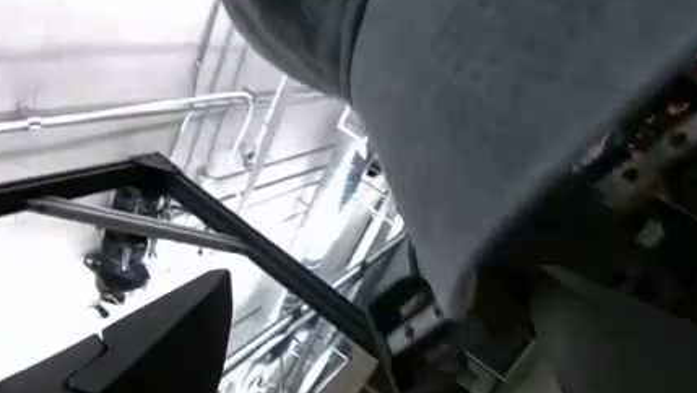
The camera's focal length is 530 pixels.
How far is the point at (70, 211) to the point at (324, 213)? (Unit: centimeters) 412 centimetres
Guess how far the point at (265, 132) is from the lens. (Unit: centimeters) 364 centimetres
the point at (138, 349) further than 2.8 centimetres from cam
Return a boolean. true
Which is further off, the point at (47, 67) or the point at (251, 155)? the point at (251, 155)
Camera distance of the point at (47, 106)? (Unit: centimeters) 220 centimetres
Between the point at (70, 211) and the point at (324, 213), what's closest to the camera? the point at (70, 211)
